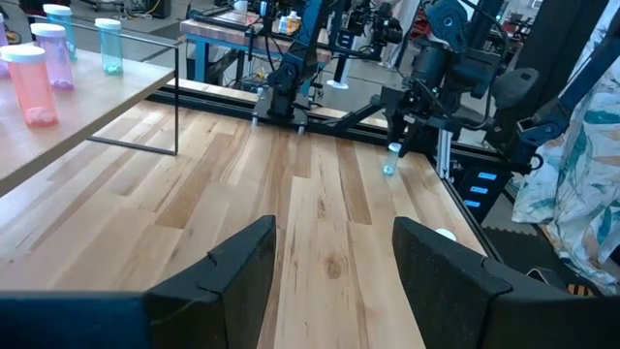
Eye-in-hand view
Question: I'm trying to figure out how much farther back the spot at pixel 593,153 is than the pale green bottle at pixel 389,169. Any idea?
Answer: From the viewpoint, the spot at pixel 593,153 is farther than the pale green bottle at pixel 389,169 by approximately 129.1 cm.

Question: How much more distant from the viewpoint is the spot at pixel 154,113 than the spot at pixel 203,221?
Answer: The depth of the spot at pixel 154,113 exceeds that of the spot at pixel 203,221 by 23.3 cm.

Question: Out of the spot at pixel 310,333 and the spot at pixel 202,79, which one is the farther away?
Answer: Of the spot at pixel 310,333 and the spot at pixel 202,79, the more distant from the viewpoint is the spot at pixel 202,79.

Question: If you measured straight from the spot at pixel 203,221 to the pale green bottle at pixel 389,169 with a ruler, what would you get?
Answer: Between the spot at pixel 203,221 and the pale green bottle at pixel 389,169, the distance is 38.1 cm.

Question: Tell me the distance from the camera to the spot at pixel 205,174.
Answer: The picture puts the spot at pixel 205,174 at a depth of 51.8 cm.

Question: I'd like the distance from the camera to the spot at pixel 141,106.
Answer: Measured from the camera, the spot at pixel 141,106 is 67.8 cm away.

